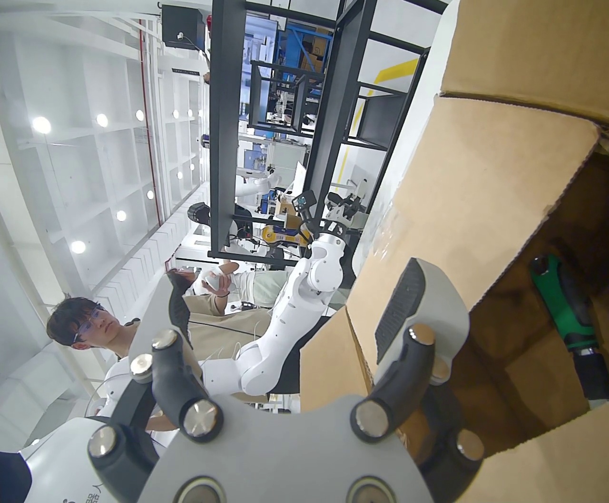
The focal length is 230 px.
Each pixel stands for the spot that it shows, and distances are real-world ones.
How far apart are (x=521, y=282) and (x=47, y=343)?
4.925 metres

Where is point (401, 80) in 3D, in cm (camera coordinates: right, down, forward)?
(73.1, -122.6, 156.8)

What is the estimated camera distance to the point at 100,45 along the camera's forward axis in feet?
11.131

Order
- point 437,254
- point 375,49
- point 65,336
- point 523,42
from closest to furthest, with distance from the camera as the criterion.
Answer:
1. point 523,42
2. point 437,254
3. point 65,336
4. point 375,49

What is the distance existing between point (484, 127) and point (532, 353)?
0.226 meters

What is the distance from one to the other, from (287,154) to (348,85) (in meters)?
2.226

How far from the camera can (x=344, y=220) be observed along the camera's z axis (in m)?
0.550

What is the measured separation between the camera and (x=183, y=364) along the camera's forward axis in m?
0.073

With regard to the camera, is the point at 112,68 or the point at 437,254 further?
the point at 112,68

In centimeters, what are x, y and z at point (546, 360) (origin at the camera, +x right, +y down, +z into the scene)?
(23.3, 10.0, 19.9)

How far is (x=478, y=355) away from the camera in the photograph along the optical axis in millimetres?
261

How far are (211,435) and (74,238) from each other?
5238 mm

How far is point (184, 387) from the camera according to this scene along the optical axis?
0.066m

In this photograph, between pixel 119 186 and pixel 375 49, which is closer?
pixel 375 49

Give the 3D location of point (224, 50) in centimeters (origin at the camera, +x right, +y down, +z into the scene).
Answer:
(-18.0, -49.1, 53.1)

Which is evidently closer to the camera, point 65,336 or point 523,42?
point 523,42

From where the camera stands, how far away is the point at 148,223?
549.3 cm

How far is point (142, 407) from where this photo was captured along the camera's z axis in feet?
0.233

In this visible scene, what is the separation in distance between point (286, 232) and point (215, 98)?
0.436m

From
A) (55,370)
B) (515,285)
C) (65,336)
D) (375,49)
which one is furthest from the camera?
(55,370)

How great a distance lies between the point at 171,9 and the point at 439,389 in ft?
13.172

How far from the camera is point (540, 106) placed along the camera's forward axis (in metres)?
0.095

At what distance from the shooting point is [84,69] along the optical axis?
132.19 inches
